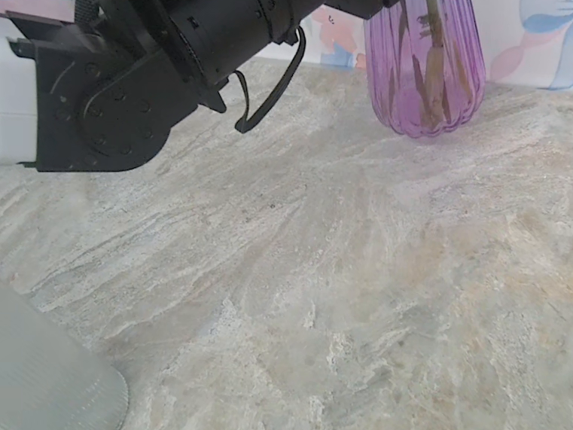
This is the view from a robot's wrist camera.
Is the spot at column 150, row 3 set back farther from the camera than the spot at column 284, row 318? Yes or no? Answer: No
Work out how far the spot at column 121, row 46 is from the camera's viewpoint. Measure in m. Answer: 0.291 m
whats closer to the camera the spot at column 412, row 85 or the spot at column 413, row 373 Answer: The spot at column 413, row 373
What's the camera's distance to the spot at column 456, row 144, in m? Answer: 0.497 m
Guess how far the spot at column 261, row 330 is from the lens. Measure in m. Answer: 0.423 m
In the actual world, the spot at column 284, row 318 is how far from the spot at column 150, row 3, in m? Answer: 0.235 m
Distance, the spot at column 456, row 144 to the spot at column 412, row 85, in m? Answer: 0.116 m
